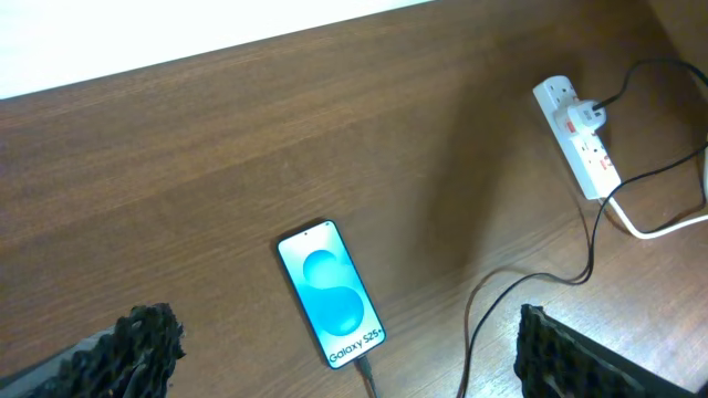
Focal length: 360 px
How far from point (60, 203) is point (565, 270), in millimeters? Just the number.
649
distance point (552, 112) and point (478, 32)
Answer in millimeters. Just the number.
177
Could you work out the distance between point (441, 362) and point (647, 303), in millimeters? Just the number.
380
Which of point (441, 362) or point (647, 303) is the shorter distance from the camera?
point (441, 362)
